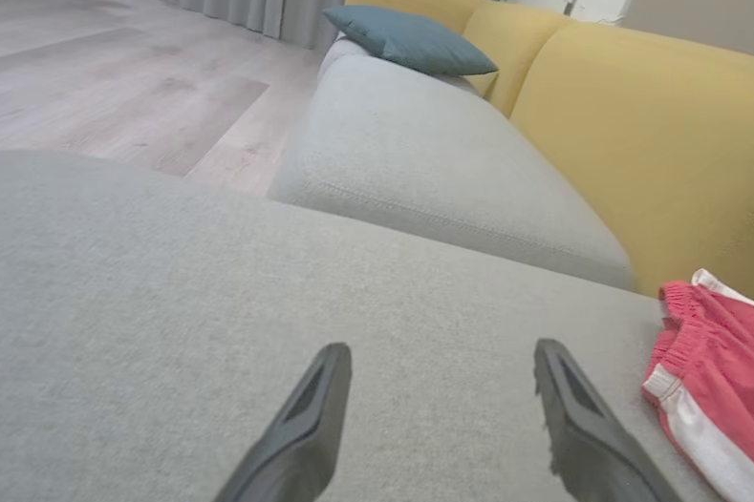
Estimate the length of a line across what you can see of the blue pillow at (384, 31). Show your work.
Physical size ≈ 65.1 cm
Edges: (324, 11), (497, 69)
Size in pixels = √((497 − 324)² + (69 − 11)²) = 182 px
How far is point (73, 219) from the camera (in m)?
0.295
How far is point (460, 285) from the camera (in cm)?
37.8
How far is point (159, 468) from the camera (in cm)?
18.3
